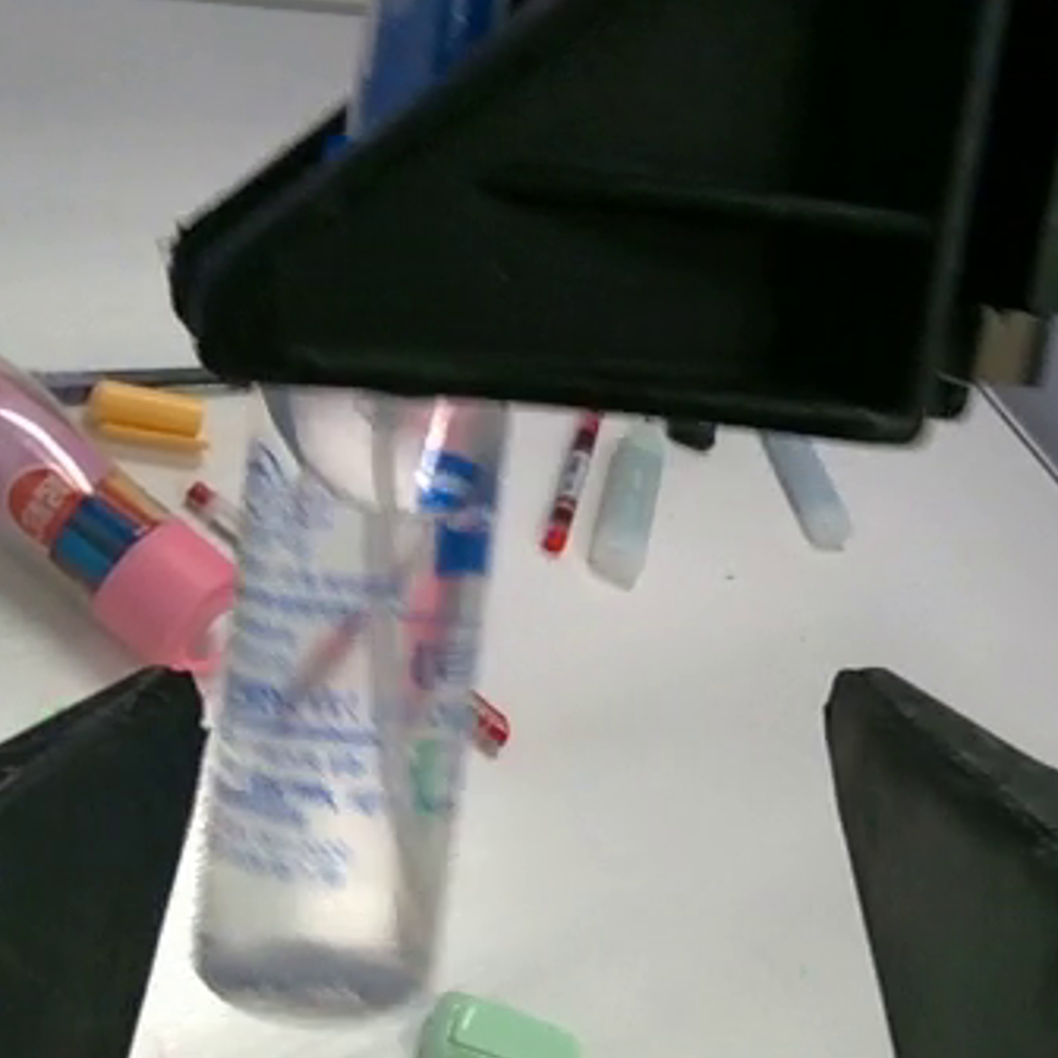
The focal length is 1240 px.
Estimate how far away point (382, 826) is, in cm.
14.6
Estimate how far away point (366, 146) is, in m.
0.124
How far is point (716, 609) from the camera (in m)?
0.546
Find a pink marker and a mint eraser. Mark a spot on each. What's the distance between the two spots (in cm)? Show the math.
Pink marker: at (61, 505), depth: about 38.5 cm
Mint eraser: at (495, 1050), depth: about 36.3 cm
Difference in the image plane: about 21.2 cm
Depth difference = 38.5 - 36.3 = 2.2 cm
Total distance = sqrt(difference in the image plane^2 + depth difference^2) = sqrt(21.2^2 + 2.2^2) = 21.3 cm
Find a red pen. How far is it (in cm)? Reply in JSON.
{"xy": [574, 486], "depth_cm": 54.5}
